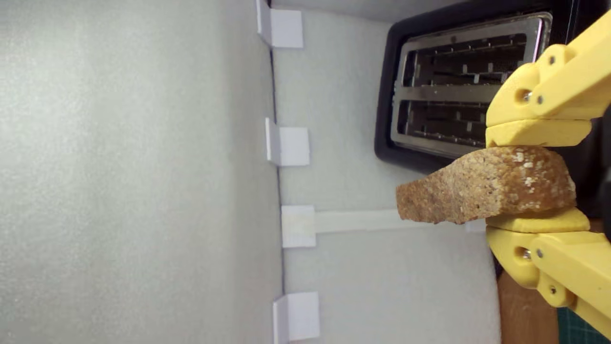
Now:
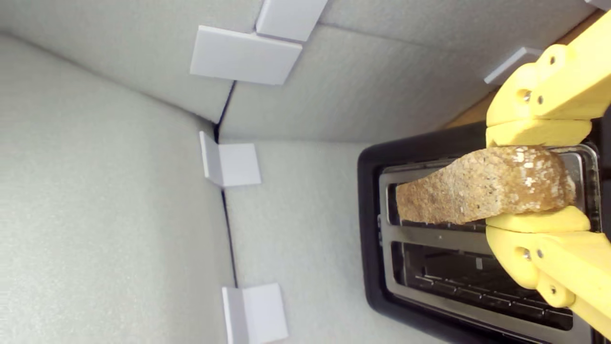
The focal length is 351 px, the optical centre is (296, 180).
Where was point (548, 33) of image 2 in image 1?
out of view
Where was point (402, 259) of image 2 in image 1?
[407, 115]
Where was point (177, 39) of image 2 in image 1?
out of view
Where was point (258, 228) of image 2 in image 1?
[296, 86]
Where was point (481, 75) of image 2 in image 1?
out of view
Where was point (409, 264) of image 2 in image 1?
[412, 122]
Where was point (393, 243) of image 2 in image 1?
[402, 102]
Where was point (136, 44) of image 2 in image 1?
out of view
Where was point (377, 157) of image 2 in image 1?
[404, 29]
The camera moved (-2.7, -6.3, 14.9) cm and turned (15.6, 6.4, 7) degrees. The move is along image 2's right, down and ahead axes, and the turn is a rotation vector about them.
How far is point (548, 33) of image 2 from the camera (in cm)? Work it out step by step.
Match in image 1: out of view, so can't triangulate
Depth ≈ 50.0 cm
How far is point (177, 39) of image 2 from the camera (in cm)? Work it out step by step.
Match in image 1: out of view, so can't triangulate
Depth ≈ 40.2 cm
